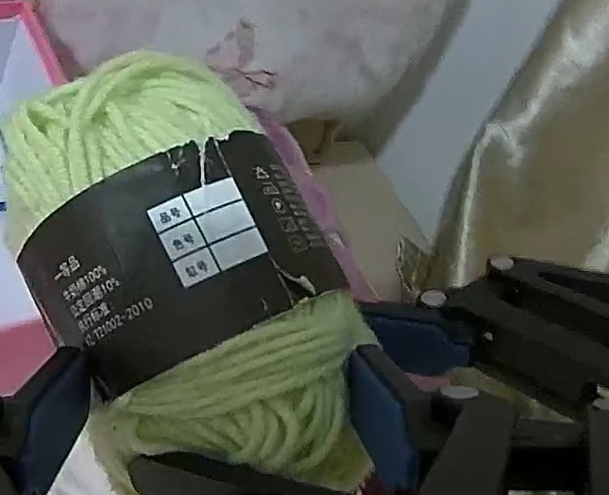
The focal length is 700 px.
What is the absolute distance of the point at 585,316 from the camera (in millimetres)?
178

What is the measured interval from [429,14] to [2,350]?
51.0cm

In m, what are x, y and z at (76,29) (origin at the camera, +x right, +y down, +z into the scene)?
(-0.156, -0.151, 0.454)

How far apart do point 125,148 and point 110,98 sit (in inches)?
0.59

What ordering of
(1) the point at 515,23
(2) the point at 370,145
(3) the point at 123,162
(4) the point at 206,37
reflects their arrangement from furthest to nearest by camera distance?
(2) the point at 370,145 > (1) the point at 515,23 > (4) the point at 206,37 > (3) the point at 123,162

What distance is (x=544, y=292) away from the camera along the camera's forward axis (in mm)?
188

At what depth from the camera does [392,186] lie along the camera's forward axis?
1.041 metres

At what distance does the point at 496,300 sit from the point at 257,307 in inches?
3.03

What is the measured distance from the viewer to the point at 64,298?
145mm

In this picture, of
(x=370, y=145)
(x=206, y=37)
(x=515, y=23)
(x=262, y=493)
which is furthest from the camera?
(x=370, y=145)

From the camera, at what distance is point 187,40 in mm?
513

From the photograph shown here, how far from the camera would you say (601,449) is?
84 mm

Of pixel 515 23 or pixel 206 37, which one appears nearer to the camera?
pixel 206 37

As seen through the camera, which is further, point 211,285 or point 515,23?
point 515,23

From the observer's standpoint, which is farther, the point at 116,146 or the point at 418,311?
the point at 418,311

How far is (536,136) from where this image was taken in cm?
69.9

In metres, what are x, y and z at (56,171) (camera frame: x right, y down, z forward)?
(-0.054, -0.016, 0.146)

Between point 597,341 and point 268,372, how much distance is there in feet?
0.304

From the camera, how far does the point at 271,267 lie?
0.479 feet

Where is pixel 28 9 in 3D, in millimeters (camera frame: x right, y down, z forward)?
(-170, -149, 400)

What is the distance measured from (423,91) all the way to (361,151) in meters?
0.139

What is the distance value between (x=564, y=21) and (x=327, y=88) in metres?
0.246

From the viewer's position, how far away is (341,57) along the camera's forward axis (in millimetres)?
622
